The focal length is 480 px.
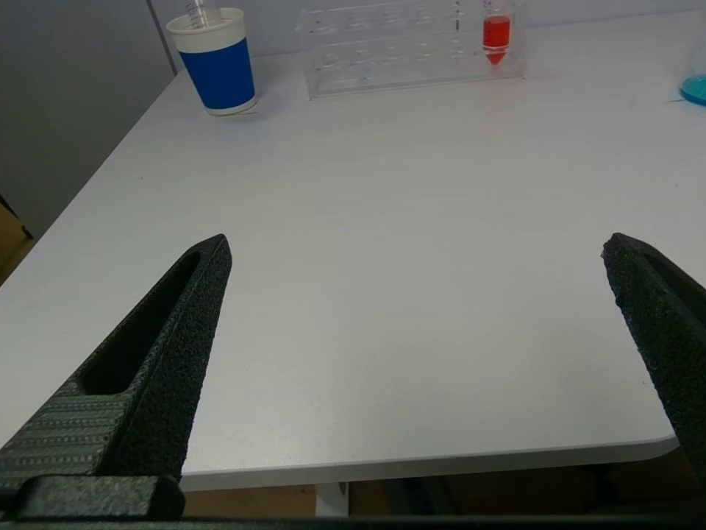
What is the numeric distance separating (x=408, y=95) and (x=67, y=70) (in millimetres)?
575

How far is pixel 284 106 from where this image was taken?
536 millimetres

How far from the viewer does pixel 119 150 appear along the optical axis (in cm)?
51.2

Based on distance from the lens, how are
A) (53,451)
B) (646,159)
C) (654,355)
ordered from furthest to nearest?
(646,159) → (654,355) → (53,451)

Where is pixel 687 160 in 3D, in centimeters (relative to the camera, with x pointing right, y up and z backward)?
(26.3, 8.2, -35.4)

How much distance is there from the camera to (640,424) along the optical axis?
0.215 meters

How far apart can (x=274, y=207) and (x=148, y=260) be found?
0.335ft

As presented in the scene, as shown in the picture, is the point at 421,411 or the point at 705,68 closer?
the point at 421,411

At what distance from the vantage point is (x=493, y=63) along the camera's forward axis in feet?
1.680

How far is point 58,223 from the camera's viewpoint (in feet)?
1.377

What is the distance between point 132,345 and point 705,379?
0.329ft

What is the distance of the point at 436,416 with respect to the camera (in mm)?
235

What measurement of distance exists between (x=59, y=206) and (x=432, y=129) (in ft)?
2.724

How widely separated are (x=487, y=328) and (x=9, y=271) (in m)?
1.948

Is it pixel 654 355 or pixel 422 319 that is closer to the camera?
pixel 654 355

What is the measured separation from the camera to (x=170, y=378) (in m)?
0.088

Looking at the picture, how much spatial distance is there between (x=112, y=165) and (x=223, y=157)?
118 mm

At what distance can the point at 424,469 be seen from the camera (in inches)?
8.82

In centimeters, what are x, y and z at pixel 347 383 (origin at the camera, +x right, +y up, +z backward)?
(-0.3, -6.4, -25.7)

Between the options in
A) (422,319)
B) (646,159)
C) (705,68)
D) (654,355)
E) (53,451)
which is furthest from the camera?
(705,68)

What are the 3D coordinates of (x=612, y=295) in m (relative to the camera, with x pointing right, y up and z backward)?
(0.153, -0.018, -0.270)

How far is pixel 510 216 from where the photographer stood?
0.337 metres

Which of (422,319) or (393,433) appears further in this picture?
(422,319)
